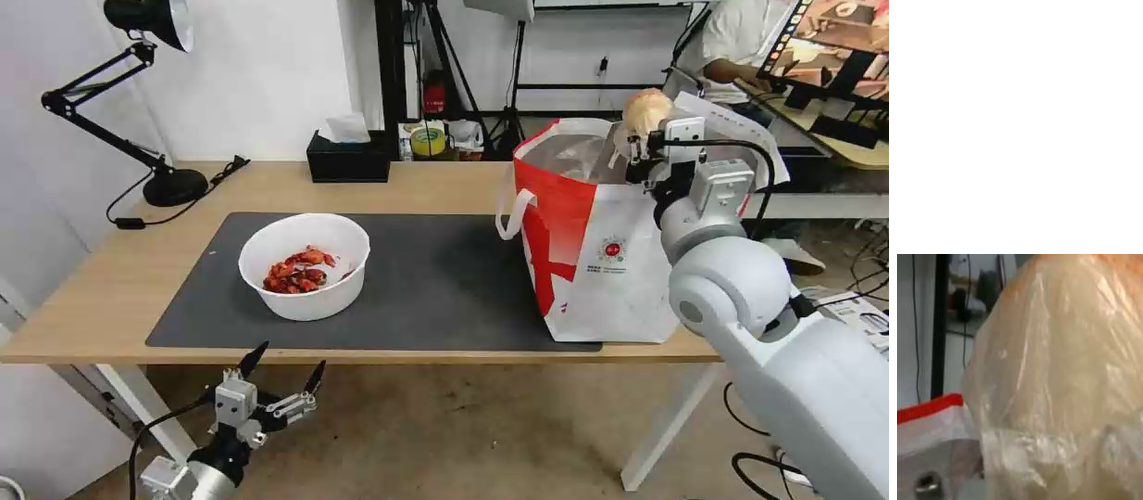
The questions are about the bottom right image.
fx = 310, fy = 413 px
depth of the surface at <927, 293> (cm): 140
the surface at <929, 371> depth (cm): 149
the surface at <960, 360> observed depth (cm): 176
